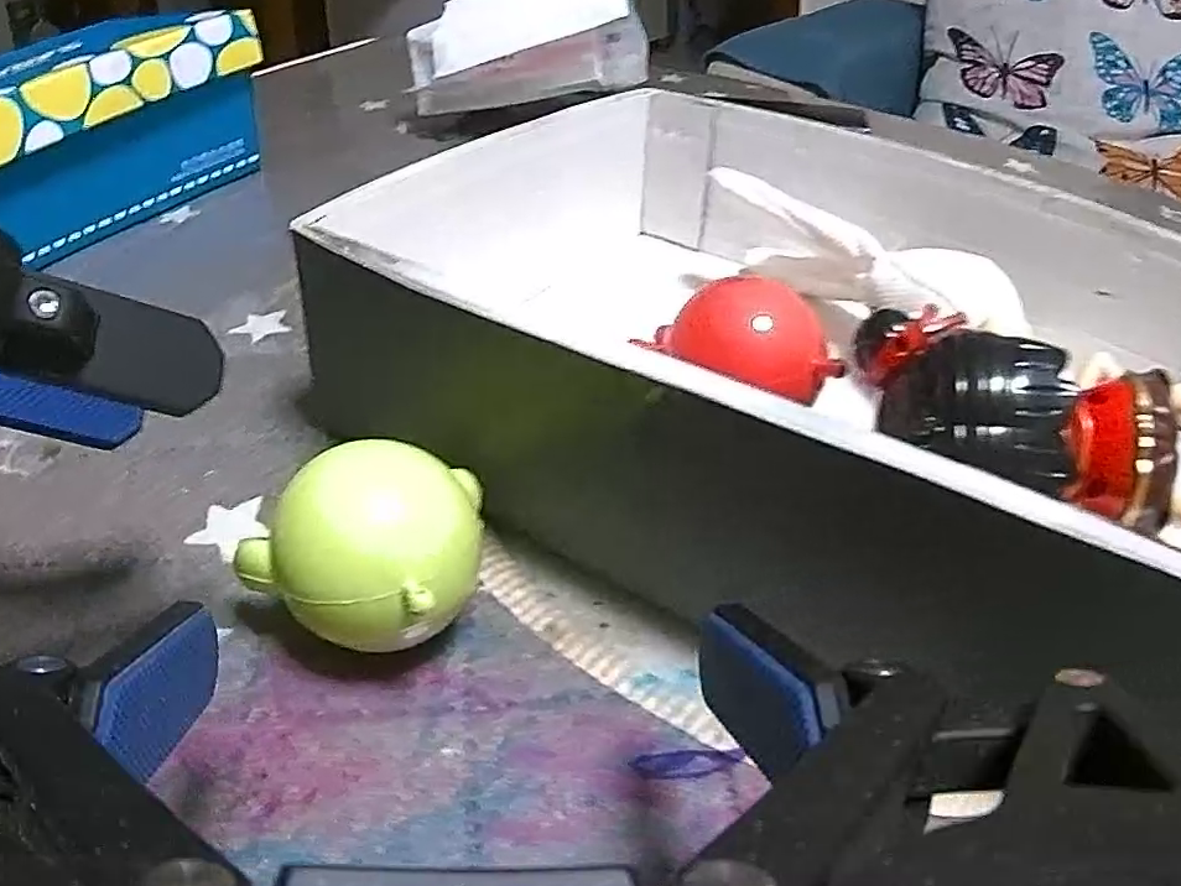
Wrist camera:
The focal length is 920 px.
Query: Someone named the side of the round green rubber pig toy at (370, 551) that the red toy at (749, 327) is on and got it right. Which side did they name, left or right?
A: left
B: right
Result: B
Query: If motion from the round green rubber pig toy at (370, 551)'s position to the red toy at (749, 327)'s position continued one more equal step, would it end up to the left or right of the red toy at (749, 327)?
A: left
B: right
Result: B
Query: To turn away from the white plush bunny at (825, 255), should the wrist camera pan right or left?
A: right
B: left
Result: B
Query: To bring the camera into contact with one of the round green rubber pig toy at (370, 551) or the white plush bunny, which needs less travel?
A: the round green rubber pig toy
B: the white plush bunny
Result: A
